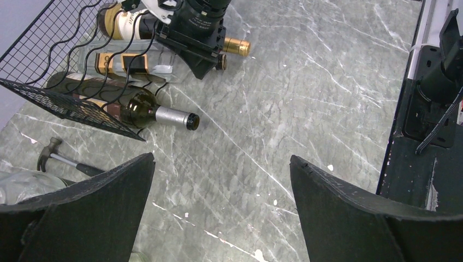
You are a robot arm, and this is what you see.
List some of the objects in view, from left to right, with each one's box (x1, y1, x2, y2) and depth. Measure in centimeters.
black wire wine rack: [0, 0, 145, 141]; 52.0 cm
hammer: [37, 137, 105, 176]; 44.3 cm
green wine bottle: [47, 72, 200, 130]; 39.2 cm
clear glass bottle: [78, 40, 191, 82]; 46.1 cm

